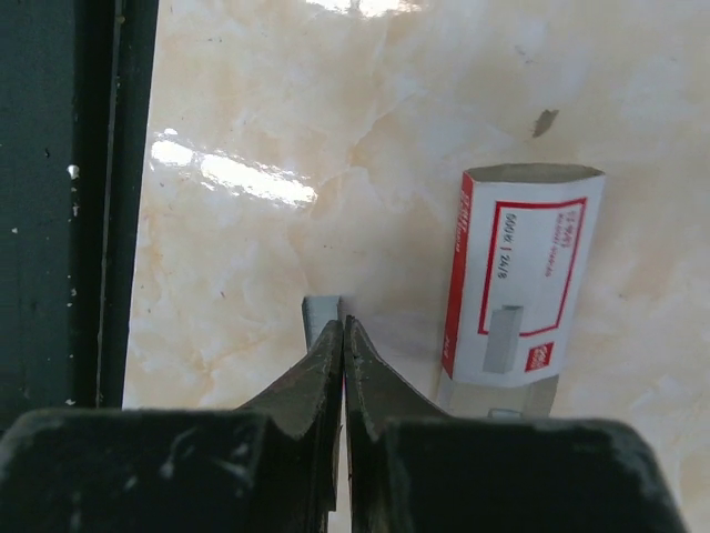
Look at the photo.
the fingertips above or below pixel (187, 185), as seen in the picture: below
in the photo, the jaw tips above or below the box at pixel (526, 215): below
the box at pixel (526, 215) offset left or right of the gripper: right by 2 in
